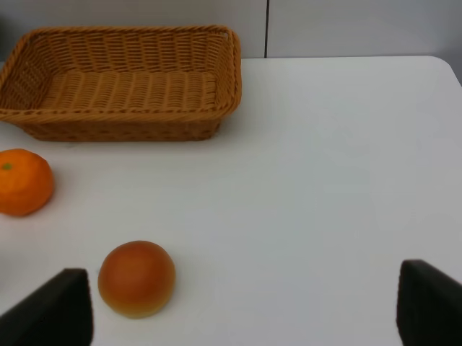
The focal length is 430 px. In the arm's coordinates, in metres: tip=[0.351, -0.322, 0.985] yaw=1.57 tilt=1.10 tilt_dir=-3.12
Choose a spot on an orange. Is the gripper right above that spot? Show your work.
Orange: pixel (26, 174)
Spot straight below the gripper: below the image
Error right in the image ≈ -0.222 m
Error up in the image ≈ 0.242 m
Image right, in the arm's axes = (cos(yaw), sin(yaw)) = (cos(1.57), sin(1.57)) = (0.001, 1.000)
Image up, in the arm's axes = (-sin(yaw), cos(yaw)) = (-1.000, 0.001)
Move = error right × image right + error up × image up = -0.222 × (0.001, 1.000) + 0.242 × (-1.000, 0.001) = (-0.242, -0.222) m
New position = tip + move = (0.351, -0.322) + (-0.242, -0.222) = (0.109, -0.544) m
Distance to move = √((-0.242)² + (-0.222)²) = 0.328 m
Lined up (within 0.02 m)? 0.328 ≥ 0.02, so no
